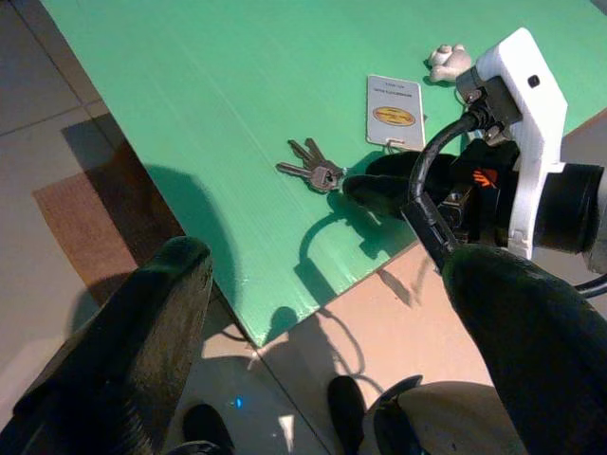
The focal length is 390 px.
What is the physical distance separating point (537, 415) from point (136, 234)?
2.602 ft

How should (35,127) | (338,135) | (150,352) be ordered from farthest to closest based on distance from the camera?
(35,127)
(338,135)
(150,352)

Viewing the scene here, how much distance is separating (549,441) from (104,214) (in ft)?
2.73

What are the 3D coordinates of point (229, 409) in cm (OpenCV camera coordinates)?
(-13.9, 32.0, 68.1)

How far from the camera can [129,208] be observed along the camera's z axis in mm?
779

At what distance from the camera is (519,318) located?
0.241 feet

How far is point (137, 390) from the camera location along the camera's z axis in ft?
0.20

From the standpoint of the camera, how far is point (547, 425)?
0.217 ft

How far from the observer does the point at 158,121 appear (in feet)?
0.90

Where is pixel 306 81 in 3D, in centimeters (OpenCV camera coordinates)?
(-0.1, -12.6, 32.4)

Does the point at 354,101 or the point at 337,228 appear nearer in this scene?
the point at 337,228

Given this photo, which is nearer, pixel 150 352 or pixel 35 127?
pixel 150 352

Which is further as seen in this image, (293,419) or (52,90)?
(52,90)

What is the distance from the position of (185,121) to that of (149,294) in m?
0.24

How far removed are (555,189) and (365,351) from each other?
2.104 ft

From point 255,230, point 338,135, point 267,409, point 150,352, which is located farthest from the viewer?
point 267,409

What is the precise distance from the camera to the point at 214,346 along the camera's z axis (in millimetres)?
712

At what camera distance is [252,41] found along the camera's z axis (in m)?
0.33

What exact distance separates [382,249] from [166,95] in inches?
7.74

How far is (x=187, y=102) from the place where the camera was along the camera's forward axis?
286 mm

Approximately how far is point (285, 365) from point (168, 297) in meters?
0.70

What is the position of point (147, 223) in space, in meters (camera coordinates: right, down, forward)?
(-0.326, -0.013, 0.776)

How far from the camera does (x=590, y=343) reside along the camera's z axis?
0.198 feet
